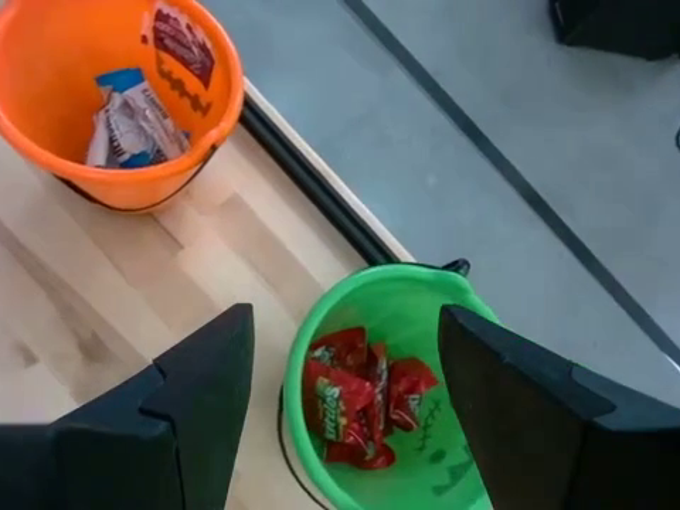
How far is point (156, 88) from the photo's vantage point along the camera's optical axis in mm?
411

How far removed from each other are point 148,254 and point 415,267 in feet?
0.78

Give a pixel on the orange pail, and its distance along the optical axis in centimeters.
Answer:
(108, 97), 39.5 centimeters

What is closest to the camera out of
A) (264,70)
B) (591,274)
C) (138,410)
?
(138,410)

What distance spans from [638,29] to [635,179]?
630 mm

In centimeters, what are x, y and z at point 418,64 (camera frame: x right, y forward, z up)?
(29.0, 173.0, 70.9)

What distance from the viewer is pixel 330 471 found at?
1.173 ft

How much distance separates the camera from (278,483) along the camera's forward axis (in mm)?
383

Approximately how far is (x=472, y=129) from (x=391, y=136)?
0.34 metres

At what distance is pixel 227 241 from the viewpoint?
1.412 ft

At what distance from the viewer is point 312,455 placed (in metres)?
0.27

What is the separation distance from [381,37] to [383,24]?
0.06 metres

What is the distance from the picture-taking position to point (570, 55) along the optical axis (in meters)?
2.01

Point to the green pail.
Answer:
(410, 306)

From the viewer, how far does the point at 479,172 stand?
65.42 inches

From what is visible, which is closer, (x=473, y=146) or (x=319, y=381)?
(x=319, y=381)

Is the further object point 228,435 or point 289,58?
point 289,58

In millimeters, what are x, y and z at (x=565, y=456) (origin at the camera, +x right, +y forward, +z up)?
(31, 64, -27)

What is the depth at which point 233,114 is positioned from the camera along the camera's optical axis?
1.048 ft
